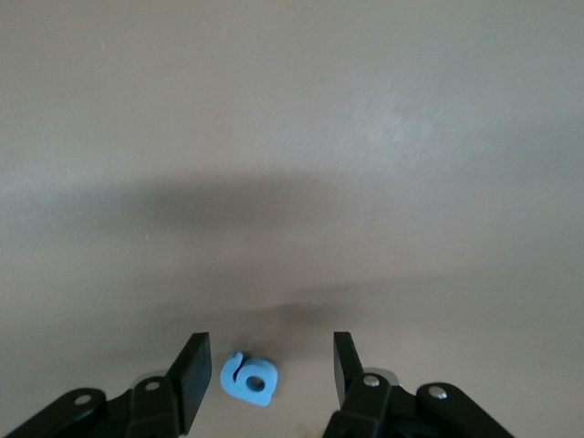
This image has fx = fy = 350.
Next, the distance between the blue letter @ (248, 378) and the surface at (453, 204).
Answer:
155 mm
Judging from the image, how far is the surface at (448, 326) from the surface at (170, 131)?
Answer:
193 mm
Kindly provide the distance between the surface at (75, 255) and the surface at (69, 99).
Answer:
87 mm
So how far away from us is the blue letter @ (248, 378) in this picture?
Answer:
208 mm
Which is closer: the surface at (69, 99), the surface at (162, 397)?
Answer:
the surface at (162, 397)
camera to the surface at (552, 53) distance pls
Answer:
184 mm
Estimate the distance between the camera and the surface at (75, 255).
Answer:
201 mm
